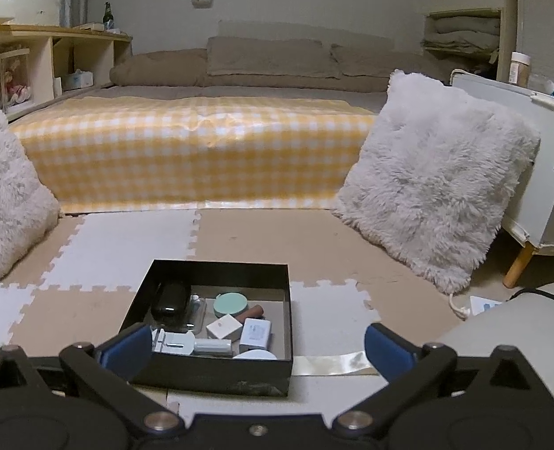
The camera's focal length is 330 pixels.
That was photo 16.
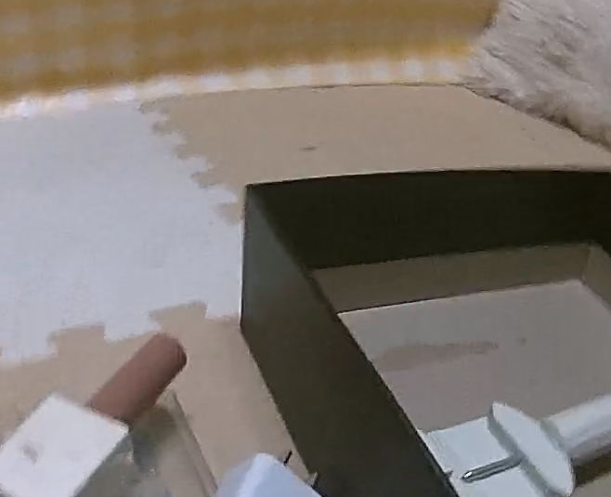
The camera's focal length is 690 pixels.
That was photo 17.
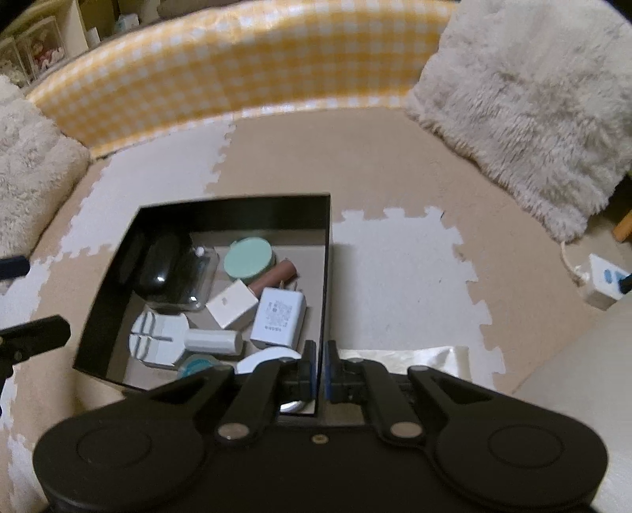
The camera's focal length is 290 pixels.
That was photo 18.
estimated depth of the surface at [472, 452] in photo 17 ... 8.7 inches.
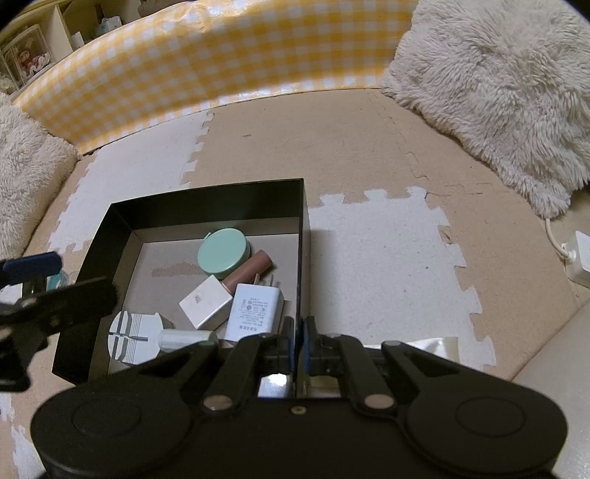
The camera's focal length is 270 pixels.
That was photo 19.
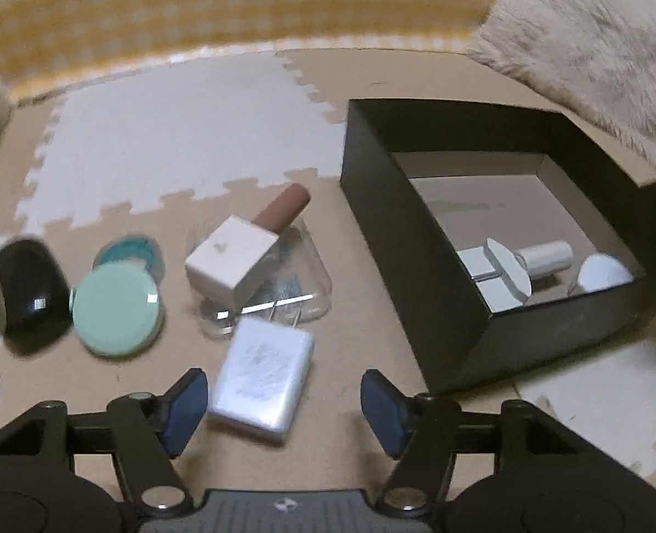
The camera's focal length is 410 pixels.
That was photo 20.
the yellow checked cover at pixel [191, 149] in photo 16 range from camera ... 26.2 inches.
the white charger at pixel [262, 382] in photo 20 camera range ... 6.3 inches.
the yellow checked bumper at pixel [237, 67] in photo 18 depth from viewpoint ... 15.0 inches.
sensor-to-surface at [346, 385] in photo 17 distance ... 7.4 inches.
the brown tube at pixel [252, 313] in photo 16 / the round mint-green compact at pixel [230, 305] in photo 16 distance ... 1.4 inches.
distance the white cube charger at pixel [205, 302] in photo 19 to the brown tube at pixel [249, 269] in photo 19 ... 1.8 inches.
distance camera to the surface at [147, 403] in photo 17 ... 8.5 inches.
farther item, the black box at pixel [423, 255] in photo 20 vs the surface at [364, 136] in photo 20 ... The surface at [364, 136] in photo 20.
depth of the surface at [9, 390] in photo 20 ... 6.4 inches.
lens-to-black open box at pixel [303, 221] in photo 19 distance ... 7.0 inches.
